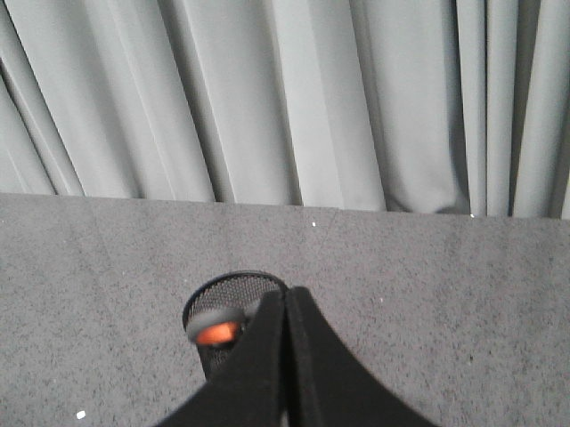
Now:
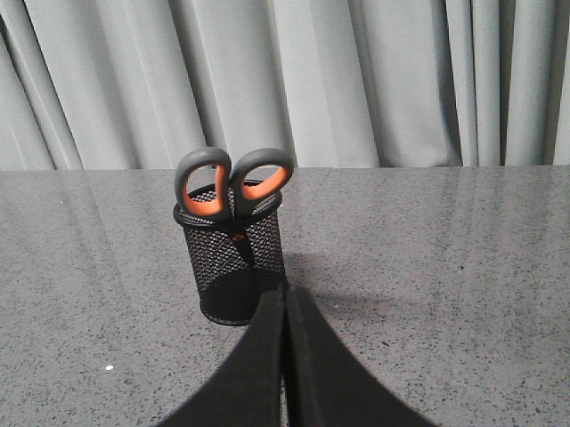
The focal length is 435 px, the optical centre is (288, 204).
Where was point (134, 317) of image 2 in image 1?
[145, 408]
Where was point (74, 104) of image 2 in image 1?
[74, 135]
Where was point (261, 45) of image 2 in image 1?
[266, 86]
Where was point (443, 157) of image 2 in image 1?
[451, 201]
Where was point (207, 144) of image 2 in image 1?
[211, 176]
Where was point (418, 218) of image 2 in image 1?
[426, 286]
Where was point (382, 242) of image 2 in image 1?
[391, 318]
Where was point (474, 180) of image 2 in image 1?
[482, 237]
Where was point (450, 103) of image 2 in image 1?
[459, 150]
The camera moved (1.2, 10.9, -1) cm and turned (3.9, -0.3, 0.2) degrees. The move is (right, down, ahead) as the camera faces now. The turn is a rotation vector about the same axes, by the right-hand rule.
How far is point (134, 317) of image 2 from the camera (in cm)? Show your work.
Same point in image 1: (145, 408)
Lens distortion: small
Corrected for the turn = (145, 408) rotated by (-3.9, 0.3, -0.2) degrees = (143, 445)
Shift in y = 445 − 317 = 128 px
Pixels from centre = 445 − 204 = 241 px
Depth = (focal length × move down − pixels from centre × move ahead) / shift = (435 × 10.9 − 241 × (-1)) / 128 = (4741.5 − (-241)) / 128 = 4982.5 / 128 = 38.9 cm
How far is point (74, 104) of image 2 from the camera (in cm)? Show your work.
Same point in image 1: (74, 135)
Lens distortion: small
Corrected for the turn = (74, 135) rotated by (-3.9, 0.3, -0.2) degrees = (78, 166)
Shift in y = 166 − 104 = 62 px
Pixels from centre = 166 − 204 = -38 px
Depth = (focal length × move down − pixels from centre × move ahead) / shift = (435 × 10.9 − (-38) × (-1)) / 62 = (4741.5 − 38) / 62 = 4703.5 / 62 = 75.9 cm
